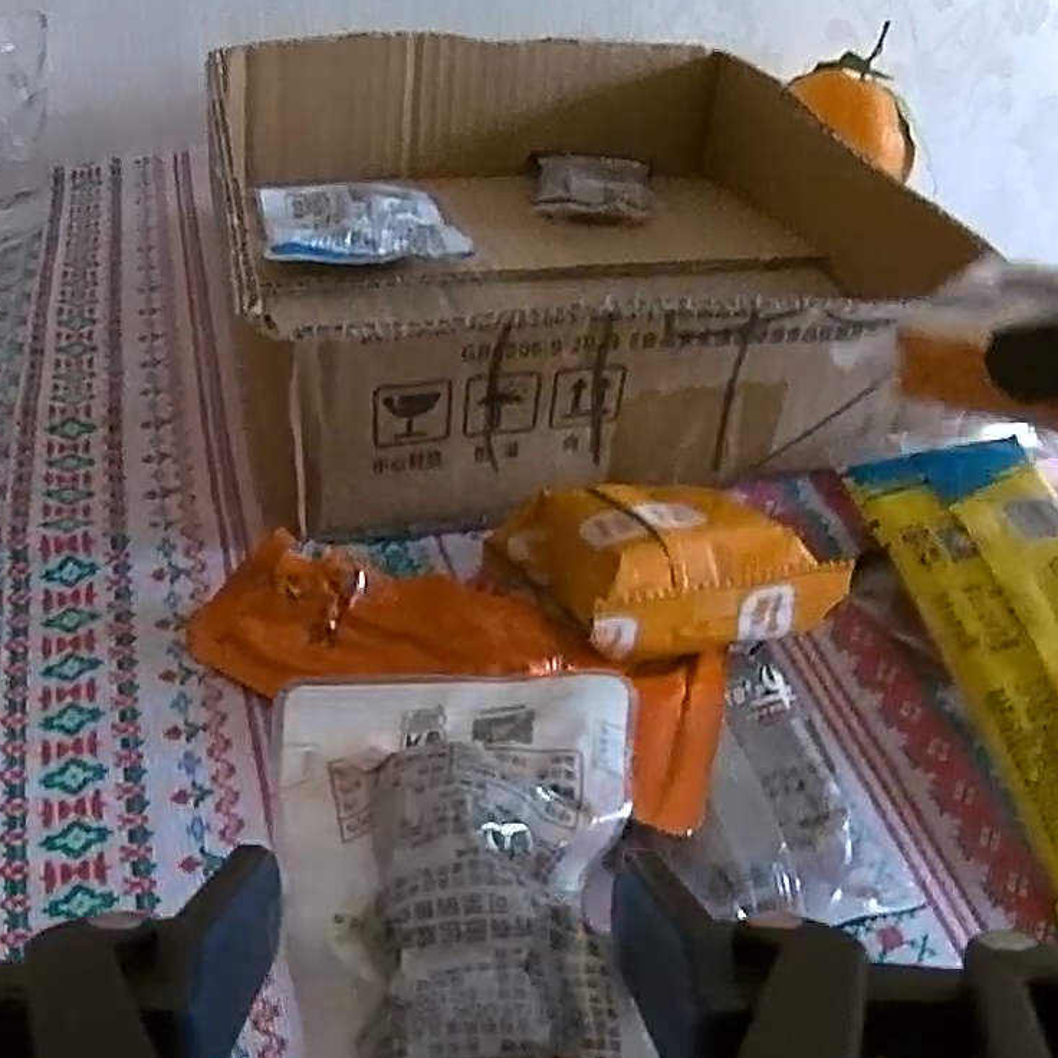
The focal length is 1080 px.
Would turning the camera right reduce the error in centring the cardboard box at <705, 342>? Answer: yes
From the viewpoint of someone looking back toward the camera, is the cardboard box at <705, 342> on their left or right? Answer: left
